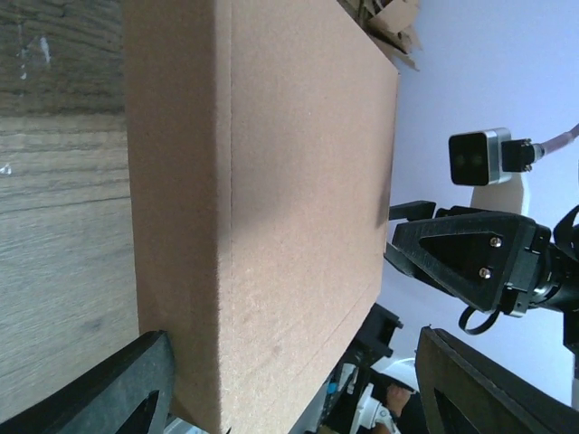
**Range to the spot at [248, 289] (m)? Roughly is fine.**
approx. 0.10 m

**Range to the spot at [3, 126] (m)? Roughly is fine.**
approx. 0.17 m

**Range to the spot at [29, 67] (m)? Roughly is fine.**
approx. 0.17 m

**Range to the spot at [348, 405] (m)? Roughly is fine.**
approx. 1.27 m

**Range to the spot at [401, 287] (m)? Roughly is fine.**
approx. 0.80 m

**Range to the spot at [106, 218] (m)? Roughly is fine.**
approx. 0.23 m

